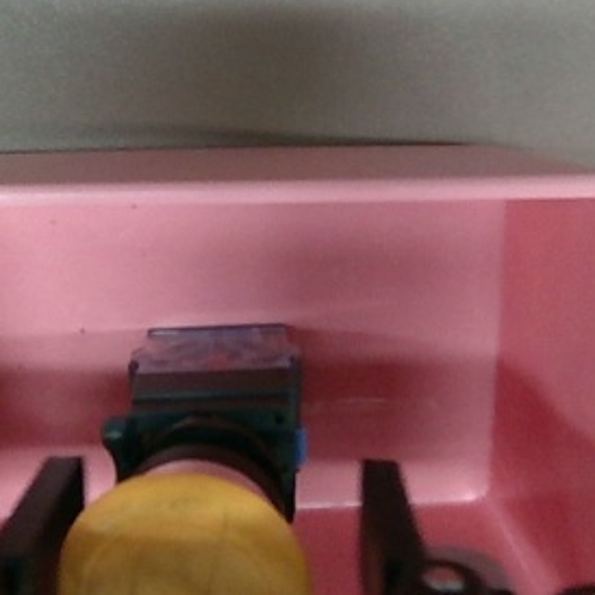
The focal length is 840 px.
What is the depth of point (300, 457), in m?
0.166
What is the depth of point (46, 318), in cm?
19.2
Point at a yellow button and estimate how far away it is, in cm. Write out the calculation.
Pixel: (183, 572)
Opposite edges: (59, 590), (309, 590)
Span in the image = 309 - 59 = 250 px
Real span ≈ 3.6 cm
Distance from the camera = focal length · real span / span in the image = 840 · 3.6 / 250 = 12.1 cm
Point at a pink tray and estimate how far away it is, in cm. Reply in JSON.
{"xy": [483, 300], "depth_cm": 19.9}
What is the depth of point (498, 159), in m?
0.162
